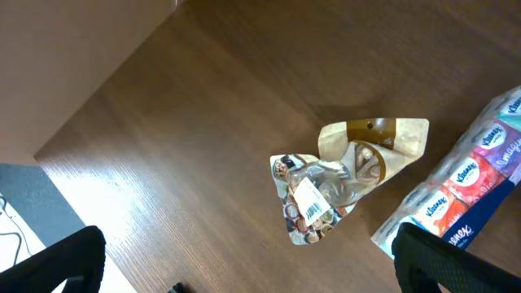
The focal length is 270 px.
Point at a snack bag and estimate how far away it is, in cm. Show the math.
Pixel: (369, 149)
Edge pixels: (282, 205), (427, 124)
Size in pixels = sqrt((427 - 282)^2 + (205 - 124)^2) = 166 px
Actual size ≈ 20.5 cm
Distance = focal length * actual size / size in pixels = 270 * 20.5 / 166 = 33.3 cm
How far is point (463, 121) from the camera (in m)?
0.382
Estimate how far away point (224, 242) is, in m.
0.401
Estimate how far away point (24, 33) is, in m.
0.341
